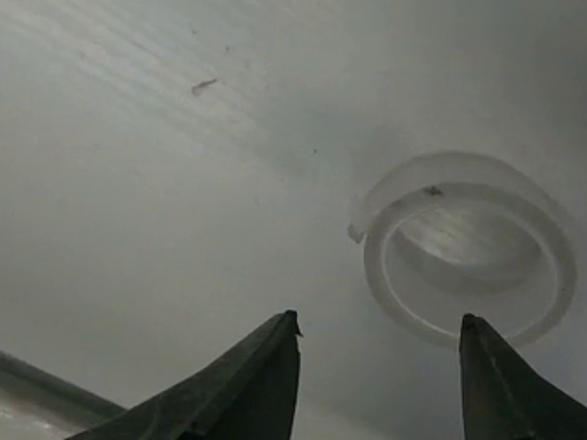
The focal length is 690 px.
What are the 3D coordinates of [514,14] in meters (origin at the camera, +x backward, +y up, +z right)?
(-0.152, 0.047, 0.050)

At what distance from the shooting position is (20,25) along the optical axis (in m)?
0.174

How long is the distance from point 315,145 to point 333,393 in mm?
80

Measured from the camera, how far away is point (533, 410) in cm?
8.7

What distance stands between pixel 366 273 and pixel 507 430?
0.346 feet

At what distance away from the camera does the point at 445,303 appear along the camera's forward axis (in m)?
0.186

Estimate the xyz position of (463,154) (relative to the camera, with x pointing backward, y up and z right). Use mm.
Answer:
(-169, 16, 42)

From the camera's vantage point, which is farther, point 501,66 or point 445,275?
point 445,275

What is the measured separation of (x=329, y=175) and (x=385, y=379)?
0.068m

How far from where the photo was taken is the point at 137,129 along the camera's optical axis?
0.181 meters

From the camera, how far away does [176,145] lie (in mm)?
181

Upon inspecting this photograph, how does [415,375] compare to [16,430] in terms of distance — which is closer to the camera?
[415,375]

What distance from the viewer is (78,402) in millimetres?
227

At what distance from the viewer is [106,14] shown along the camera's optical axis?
6.65 inches

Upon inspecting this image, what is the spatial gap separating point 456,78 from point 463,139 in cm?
1.6

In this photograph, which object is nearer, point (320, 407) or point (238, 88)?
point (238, 88)

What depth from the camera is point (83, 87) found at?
7.02 inches
